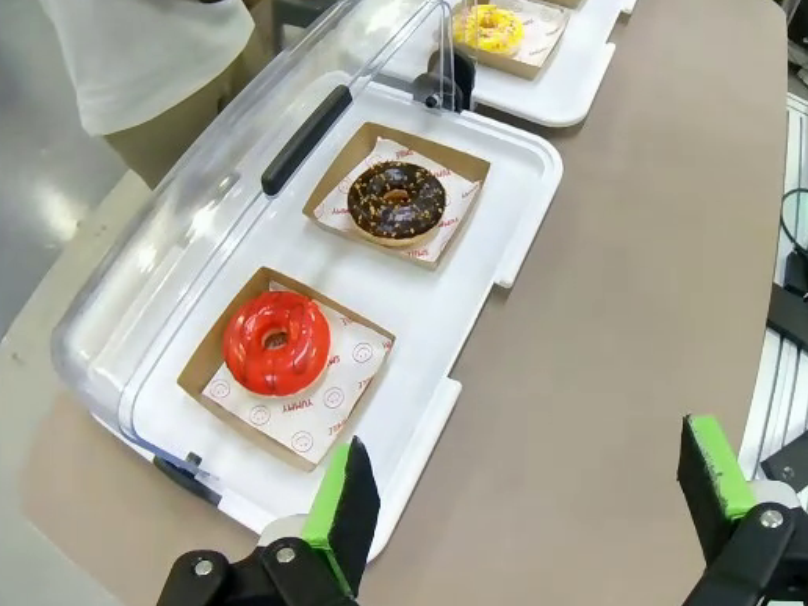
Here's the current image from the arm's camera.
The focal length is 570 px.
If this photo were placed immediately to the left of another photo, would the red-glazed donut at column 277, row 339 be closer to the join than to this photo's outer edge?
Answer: no
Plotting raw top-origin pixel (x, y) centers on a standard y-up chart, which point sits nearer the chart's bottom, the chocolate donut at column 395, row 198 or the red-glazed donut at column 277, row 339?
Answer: the chocolate donut
